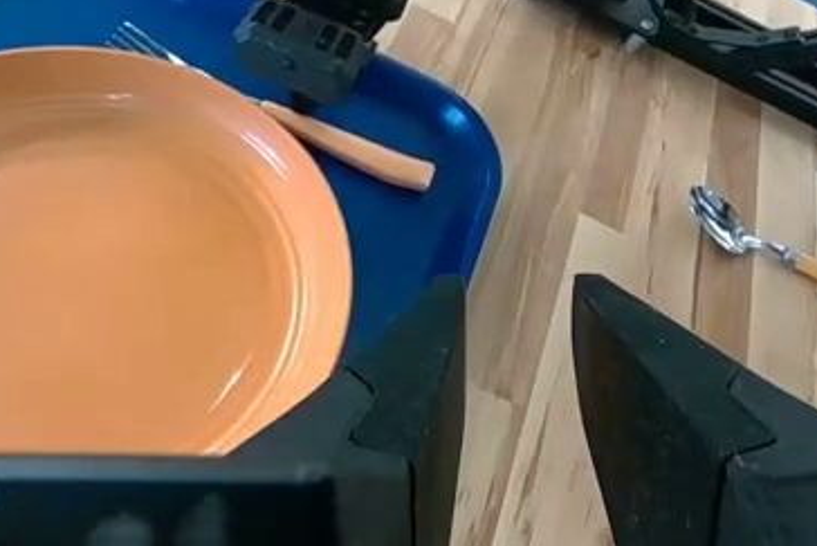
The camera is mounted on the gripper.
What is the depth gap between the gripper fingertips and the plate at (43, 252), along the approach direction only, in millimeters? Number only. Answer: 221
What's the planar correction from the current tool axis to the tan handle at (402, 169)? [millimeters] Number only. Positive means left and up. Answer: (47, -86)
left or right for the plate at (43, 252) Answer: left
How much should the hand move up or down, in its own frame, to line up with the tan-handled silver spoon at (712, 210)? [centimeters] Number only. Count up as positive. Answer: -13.7
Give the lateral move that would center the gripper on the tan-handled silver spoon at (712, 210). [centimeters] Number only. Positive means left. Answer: -16.7
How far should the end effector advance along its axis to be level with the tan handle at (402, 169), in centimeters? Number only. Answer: 32.2
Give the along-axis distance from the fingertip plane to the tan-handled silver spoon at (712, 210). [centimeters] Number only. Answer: 38.3
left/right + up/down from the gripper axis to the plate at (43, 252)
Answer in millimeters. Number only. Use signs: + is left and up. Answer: (214, -95)
